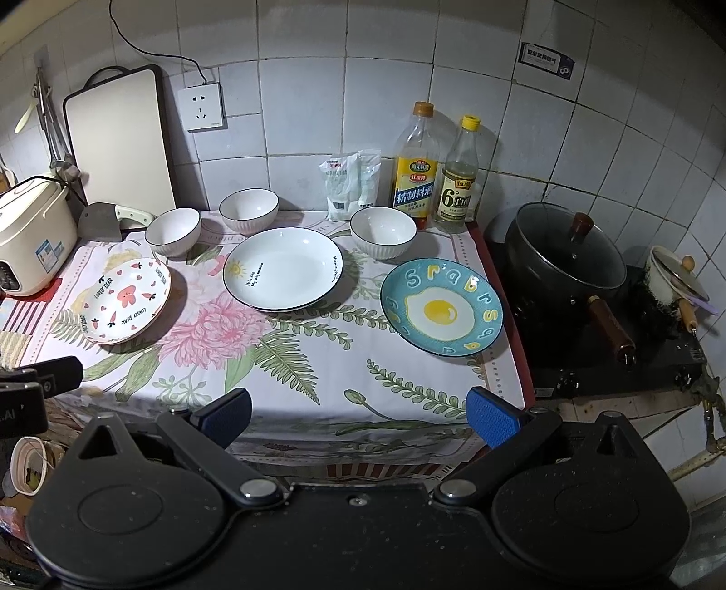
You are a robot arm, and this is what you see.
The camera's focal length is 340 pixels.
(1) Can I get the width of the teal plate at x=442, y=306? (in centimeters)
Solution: 19.9 cm.
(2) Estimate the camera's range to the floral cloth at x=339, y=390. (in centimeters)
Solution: 44.5 cm.
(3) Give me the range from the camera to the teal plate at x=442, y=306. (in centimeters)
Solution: 54.2 cm.
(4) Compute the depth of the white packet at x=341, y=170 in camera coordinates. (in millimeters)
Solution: 603 mm.
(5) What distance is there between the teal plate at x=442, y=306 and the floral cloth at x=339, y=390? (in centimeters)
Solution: 22.2 cm.
